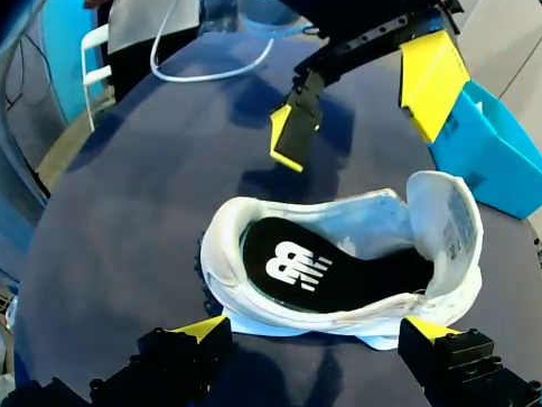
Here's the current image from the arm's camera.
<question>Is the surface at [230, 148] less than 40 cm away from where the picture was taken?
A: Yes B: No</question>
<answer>A</answer>
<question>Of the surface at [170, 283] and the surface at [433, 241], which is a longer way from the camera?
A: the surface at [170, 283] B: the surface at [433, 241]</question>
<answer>A</answer>
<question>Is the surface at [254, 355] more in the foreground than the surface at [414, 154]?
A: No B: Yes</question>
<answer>B</answer>
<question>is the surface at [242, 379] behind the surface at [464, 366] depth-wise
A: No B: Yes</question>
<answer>B</answer>
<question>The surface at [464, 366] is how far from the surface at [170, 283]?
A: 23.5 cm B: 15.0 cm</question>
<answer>A</answer>
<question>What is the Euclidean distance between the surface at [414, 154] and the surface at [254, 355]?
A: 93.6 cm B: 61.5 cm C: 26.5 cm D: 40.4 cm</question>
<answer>D</answer>
